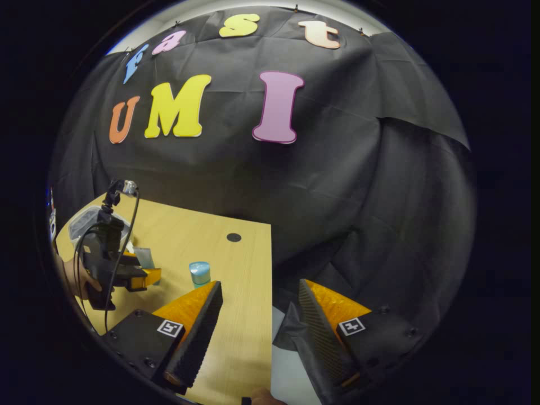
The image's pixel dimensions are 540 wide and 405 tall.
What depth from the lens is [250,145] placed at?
0.681 m

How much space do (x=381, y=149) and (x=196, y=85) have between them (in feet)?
2.761

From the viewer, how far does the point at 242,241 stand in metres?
0.674

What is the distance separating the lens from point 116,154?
2.173 ft

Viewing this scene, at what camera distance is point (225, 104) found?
615mm

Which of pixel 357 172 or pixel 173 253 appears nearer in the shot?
pixel 173 253

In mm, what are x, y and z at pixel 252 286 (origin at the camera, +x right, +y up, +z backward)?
(-47, -270, -478)

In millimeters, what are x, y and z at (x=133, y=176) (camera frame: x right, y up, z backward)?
(-663, 164, -718)

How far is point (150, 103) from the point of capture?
0.595 meters

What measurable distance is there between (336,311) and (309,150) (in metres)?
0.693

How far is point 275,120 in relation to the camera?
0.642 meters

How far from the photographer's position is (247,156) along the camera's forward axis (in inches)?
27.50

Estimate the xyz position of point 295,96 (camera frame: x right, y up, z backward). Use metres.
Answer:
(0.103, 0.472, -0.606)

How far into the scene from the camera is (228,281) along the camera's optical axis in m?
0.472

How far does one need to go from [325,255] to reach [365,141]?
26.16 inches

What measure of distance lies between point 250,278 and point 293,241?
0.394 meters

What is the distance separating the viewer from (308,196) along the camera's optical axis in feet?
2.529

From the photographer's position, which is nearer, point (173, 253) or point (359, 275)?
point (173, 253)

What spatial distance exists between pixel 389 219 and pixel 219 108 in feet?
2.827

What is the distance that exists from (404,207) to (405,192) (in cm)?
7.0
